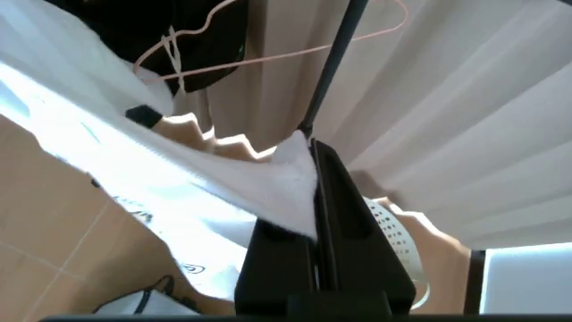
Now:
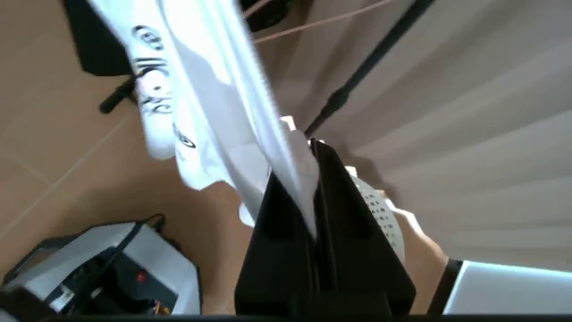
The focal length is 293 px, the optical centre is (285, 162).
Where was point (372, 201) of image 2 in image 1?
[375, 212]
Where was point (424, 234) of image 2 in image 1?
[438, 231]
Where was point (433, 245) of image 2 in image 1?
[451, 240]
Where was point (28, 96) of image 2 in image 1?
[22, 187]
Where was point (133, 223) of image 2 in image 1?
[142, 291]
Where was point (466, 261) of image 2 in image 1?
[488, 250]
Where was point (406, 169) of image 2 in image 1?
[400, 172]
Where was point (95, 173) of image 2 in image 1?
[99, 248]
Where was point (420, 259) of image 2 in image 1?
[442, 257]
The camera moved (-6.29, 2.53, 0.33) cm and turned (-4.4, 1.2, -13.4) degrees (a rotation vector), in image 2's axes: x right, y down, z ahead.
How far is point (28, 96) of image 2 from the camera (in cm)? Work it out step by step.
Match in image 1: (22, 187)
Lens distortion: too large to triangulate
Estimated depth ≈ 119.9 cm
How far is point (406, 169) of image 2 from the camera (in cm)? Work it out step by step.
Match in image 1: (400, 172)
Lens distortion: small
With the camera's turn undone = (400, 172) rotated by (4.4, -1.2, 13.4) degrees = (390, 175)
Shift in x = 390 - 406 = -16 px
Pixels from centre = 390 - 285 = 105 px
Depth = (focal length · move right - pixels from centre · move ahead) / shift = (293 · (-6.29) - 105 · 0.33) / (-16) = (-1842.97 - 34.65) / (-16) = -1877.62 / (-16) = 117.4 cm
